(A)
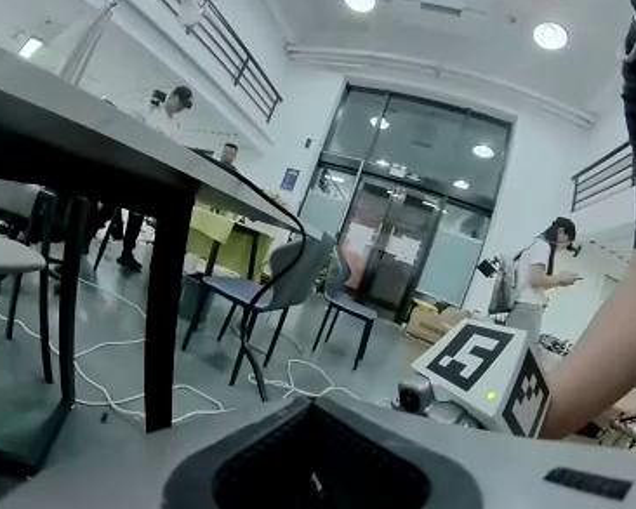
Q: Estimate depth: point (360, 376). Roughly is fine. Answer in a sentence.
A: The distance between the camera and point (360, 376) comes out to 175 centimetres.
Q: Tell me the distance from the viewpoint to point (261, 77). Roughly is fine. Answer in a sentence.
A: Point (261, 77) appears at a camera distance of 454 centimetres.
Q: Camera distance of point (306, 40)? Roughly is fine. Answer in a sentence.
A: The range from the camera to point (306, 40) is 486 centimetres.
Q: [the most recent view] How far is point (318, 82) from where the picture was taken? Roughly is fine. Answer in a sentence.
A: Seen from the camera, point (318, 82) lies at a depth of 512 centimetres.
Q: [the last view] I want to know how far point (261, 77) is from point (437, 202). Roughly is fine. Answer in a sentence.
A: The real-world distance between point (261, 77) and point (437, 202) is approximately 407 centimetres.
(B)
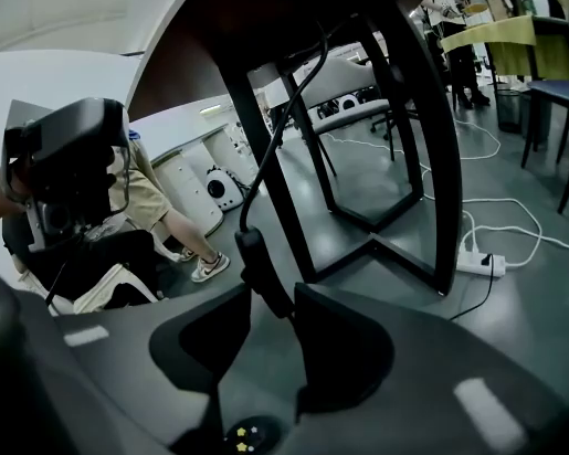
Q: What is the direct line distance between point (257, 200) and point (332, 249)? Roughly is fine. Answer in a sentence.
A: distance from point (257, 200) to point (332, 249) is roughly 96 centimetres
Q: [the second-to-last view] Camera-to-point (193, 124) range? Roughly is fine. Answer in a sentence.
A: Point (193, 124) sits 467 centimetres from the camera.
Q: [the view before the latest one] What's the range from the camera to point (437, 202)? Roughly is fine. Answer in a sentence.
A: By my estimate, point (437, 202) is 459 centimetres from the camera.
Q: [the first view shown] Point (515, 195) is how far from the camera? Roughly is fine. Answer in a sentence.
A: Point (515, 195) sits 404 centimetres from the camera.
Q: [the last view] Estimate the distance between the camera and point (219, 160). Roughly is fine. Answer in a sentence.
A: The distance between the lens and point (219, 160) is 156 centimetres.
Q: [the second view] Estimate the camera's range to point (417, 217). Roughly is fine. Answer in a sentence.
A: The depth at point (417, 217) is 62 centimetres.
